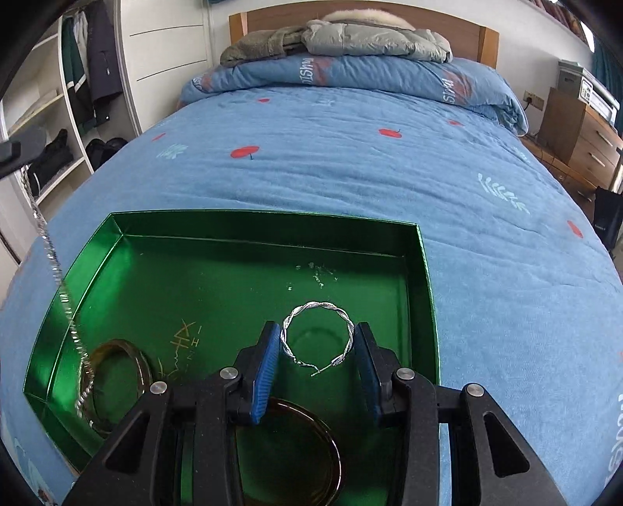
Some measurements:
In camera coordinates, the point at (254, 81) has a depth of seventy-six centimetres.
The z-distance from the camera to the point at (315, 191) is twenty-four centimetres.
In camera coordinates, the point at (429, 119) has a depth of forty-seven centimetres.
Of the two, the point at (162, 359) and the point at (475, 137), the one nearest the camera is the point at (162, 359).
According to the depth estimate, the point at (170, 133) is forty-six centimetres from the camera.
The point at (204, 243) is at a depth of nineteen centimetres.
